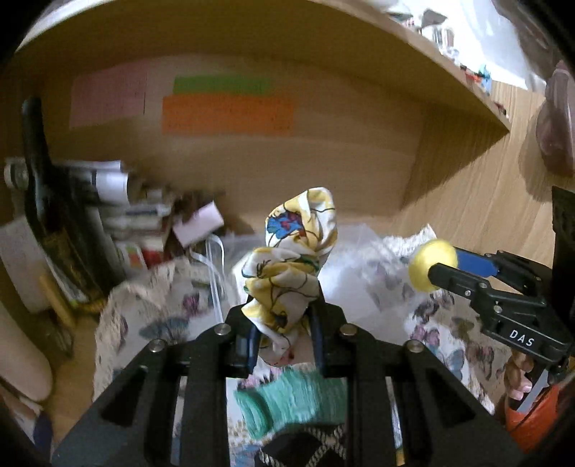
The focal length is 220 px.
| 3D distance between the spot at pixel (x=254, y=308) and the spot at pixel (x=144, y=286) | 0.201 meters |
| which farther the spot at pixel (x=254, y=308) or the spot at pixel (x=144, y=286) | the spot at pixel (x=144, y=286) |
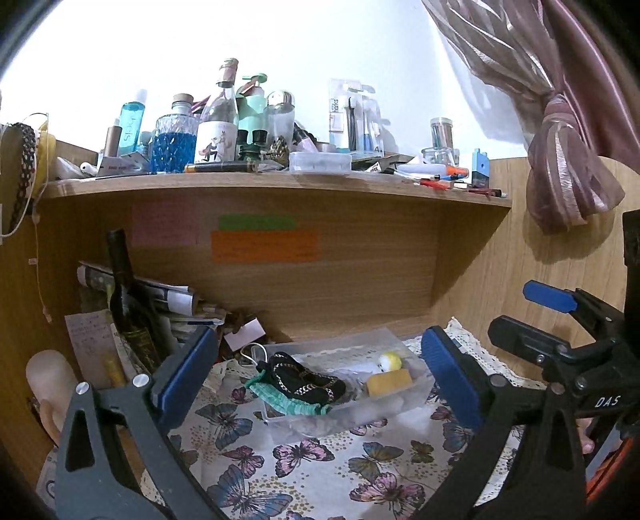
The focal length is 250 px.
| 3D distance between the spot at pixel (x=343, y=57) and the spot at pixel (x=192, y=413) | 0.771 meters |
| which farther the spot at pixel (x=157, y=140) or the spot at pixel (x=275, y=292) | the spot at pixel (x=275, y=292) |
